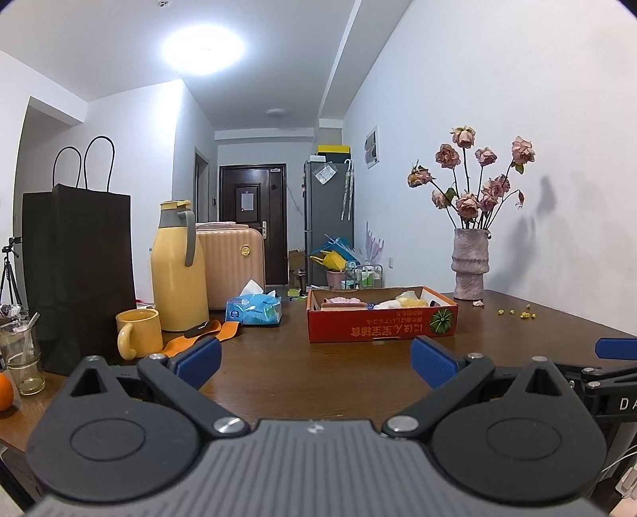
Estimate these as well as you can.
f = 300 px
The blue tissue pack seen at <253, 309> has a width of 12.5 cm.
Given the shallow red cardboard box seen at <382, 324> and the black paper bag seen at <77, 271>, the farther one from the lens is the shallow red cardboard box.
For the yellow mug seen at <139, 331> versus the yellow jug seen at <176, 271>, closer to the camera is the yellow mug.
